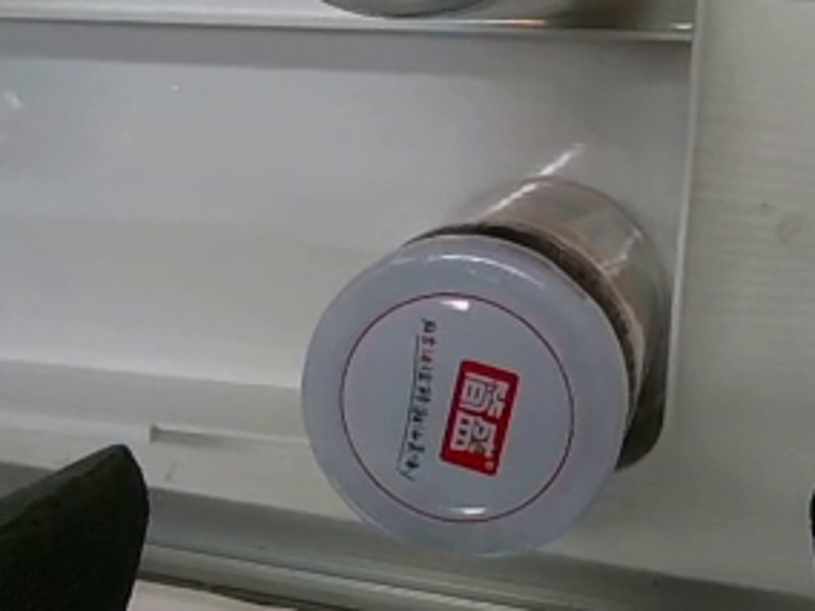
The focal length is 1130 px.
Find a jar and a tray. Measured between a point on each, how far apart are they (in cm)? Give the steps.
Jar: pixel (480, 382), depth ≈ 20.4 cm
Tray: pixel (58, 173), depth ≈ 31.5 cm
Difference across the image ≈ 13.5 cm
Depth difference = 31.5 - 20.4 = 11.1 cm
Straight-line distance = √(difference across the image² + depth difference²) = √(13.5² + 11.1²) = 17.5 cm
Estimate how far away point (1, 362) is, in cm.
33.5
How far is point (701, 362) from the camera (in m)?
0.298
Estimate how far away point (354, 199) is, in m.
0.300
